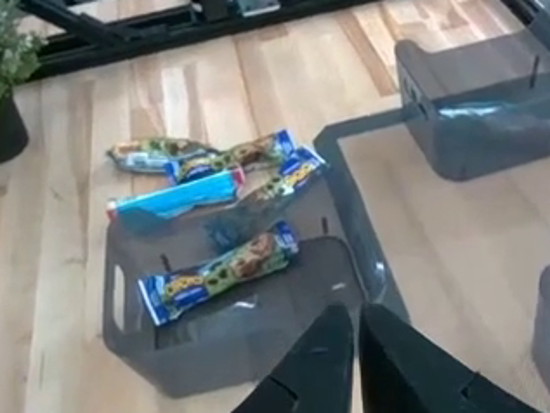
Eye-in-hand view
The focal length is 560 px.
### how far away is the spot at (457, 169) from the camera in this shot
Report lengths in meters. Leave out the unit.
0.515

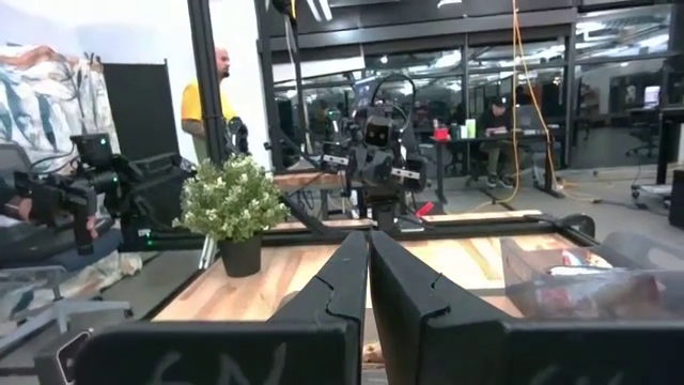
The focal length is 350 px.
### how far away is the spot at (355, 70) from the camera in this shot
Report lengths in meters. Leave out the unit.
4.688

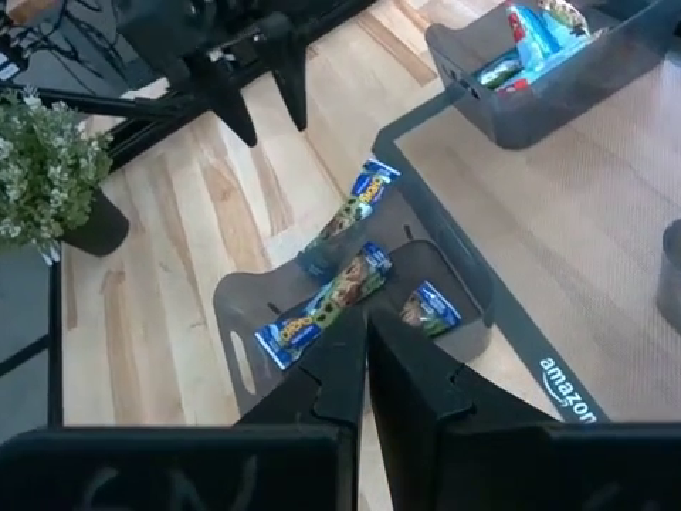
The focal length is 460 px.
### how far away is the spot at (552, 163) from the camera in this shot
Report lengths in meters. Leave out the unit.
0.420

